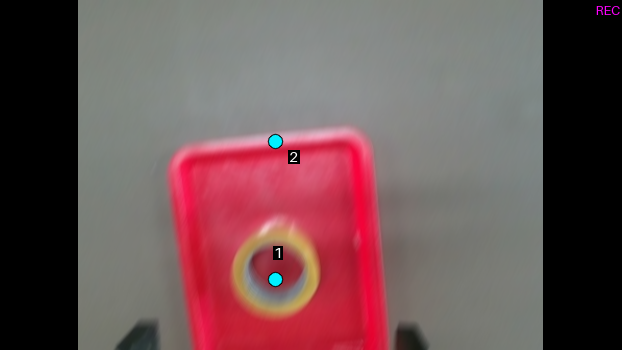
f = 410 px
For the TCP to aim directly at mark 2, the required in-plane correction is 28mm to the left and 78mm up.
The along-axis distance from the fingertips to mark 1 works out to 398mm.
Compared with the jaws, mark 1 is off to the left.
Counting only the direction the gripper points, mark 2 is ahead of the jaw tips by 382mm.
